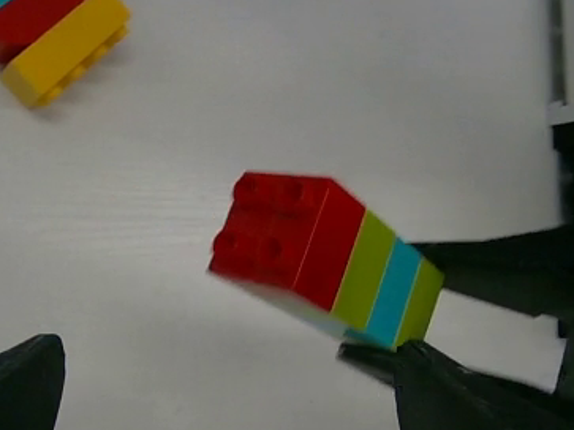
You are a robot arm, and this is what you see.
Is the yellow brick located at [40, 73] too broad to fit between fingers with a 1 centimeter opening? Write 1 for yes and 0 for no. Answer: 1
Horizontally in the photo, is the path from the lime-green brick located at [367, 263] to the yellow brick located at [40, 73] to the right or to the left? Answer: Left
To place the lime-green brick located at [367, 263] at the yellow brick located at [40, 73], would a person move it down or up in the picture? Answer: Up
